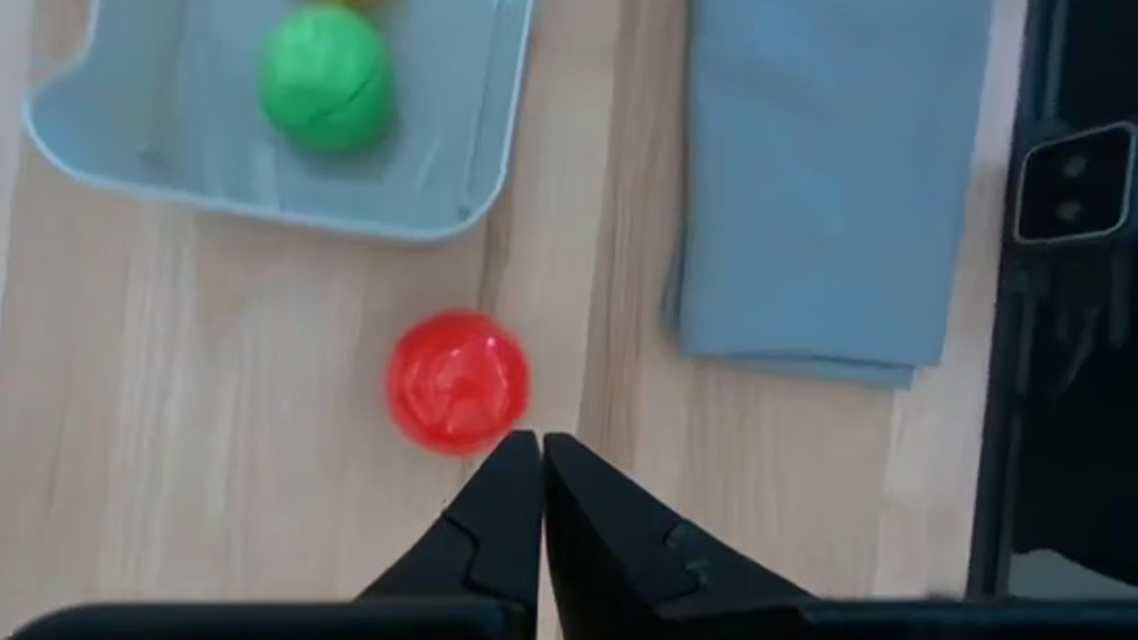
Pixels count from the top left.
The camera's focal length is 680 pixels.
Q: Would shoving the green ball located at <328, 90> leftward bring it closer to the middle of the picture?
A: no
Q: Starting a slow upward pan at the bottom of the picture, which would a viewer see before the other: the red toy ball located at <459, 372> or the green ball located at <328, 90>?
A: the red toy ball
